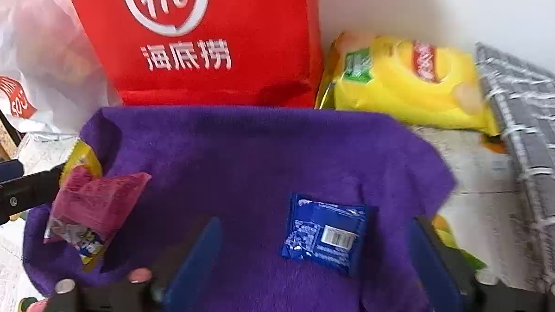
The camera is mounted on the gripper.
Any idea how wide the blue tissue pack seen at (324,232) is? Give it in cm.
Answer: approximately 5.4 cm
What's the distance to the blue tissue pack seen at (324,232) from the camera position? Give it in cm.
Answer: approximately 18.9 cm
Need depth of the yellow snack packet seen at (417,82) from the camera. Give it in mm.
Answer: approximately 258 mm
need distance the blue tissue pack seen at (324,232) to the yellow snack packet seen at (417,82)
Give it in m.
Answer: approximately 0.166 m
